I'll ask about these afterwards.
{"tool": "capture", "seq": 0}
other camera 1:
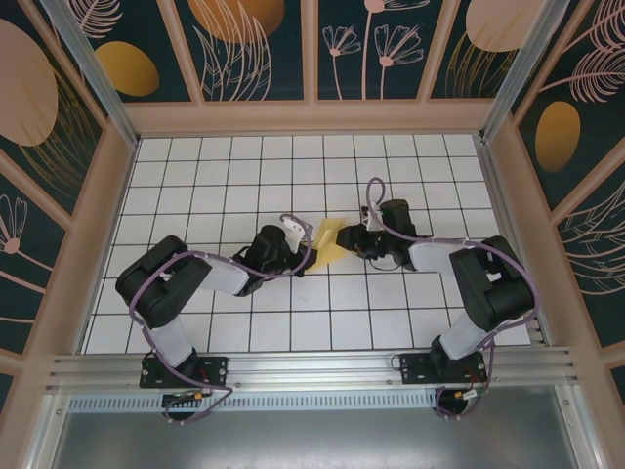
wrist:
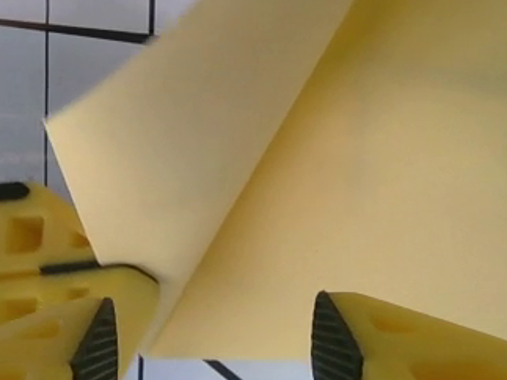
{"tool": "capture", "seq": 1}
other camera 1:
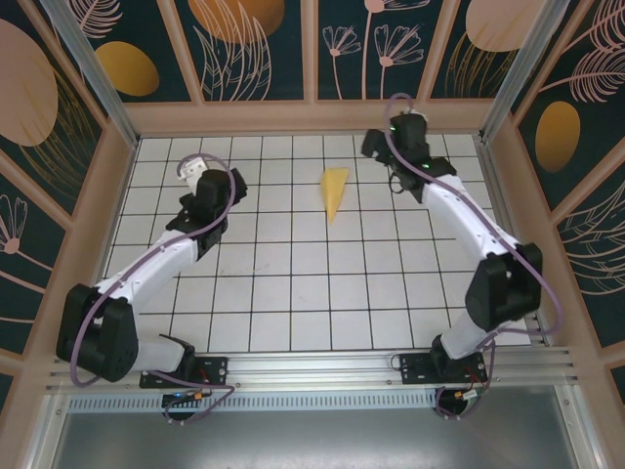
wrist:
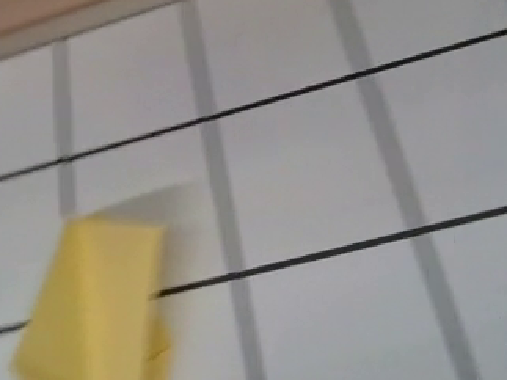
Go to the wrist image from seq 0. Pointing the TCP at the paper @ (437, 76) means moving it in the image up.
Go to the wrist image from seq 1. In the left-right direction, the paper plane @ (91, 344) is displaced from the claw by 6 centimetres left.
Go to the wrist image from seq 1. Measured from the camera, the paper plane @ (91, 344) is 33 centimetres away.
